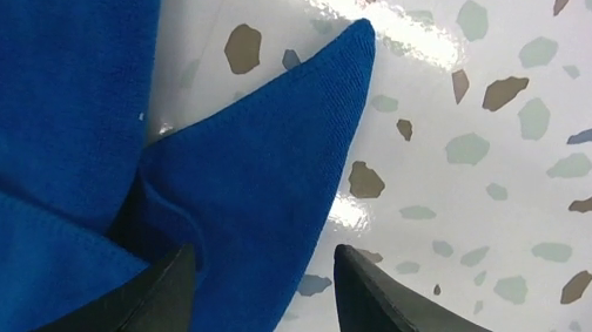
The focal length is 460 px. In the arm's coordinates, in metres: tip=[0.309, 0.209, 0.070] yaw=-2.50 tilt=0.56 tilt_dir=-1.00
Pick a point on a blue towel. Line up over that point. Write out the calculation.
Blue towel: pixel (19, 14)
Going straight down, the gripper lands at: (259, 206)
Gap right in the picture ≈ -0.086 m
Gap up in the picture ≈ 0.075 m
Picture right, in the arm's axes = (cos(yaw), sin(yaw)) = (cos(-2.50), sin(-2.50)) = (-0.801, -0.598)
Picture up, in the arm's axes = (-sin(yaw), cos(yaw)) = (0.598, -0.801)
Move = gap right * picture right + gap up * picture up = -0.086 * (-0.801, -0.598) + 0.075 * (0.598, -0.801) = (0.114, -0.009) m
Target = tip + move = (0.309, 0.209) + (0.114, -0.009) = (0.423, 0.200) m
Length of the move = sqrt(0.114^2 + (-0.009)^2) = 0.114 m
Lined up before the move (within 0.02 m)? 0.114 >= 0.02, so no
